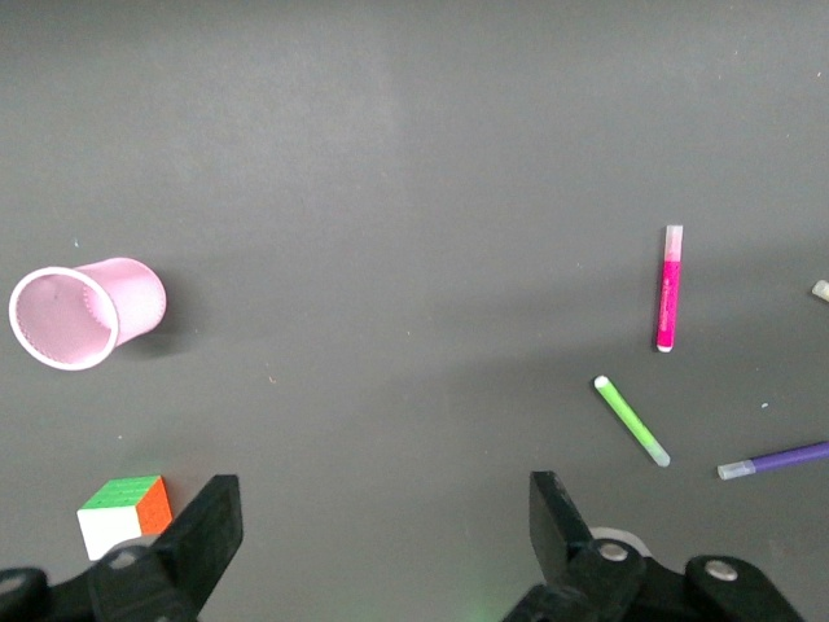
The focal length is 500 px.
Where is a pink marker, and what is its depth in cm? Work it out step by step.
Pixel: (671, 268)
Opposite edges: (664, 352), (676, 225)
Apparent span = √((676 − 664)² + (352 − 225)²) = 128 px
Real span ≈ 13.1 cm
Distance from the camera = focal length × real span / apparent span = 500 × 13.1 / 128 = 51.2 cm
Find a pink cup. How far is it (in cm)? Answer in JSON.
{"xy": [70, 314], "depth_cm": 47.7}
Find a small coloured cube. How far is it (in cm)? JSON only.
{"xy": [131, 508], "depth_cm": 50.8}
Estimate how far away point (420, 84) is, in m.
0.470
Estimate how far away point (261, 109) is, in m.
0.474
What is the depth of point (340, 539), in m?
0.594
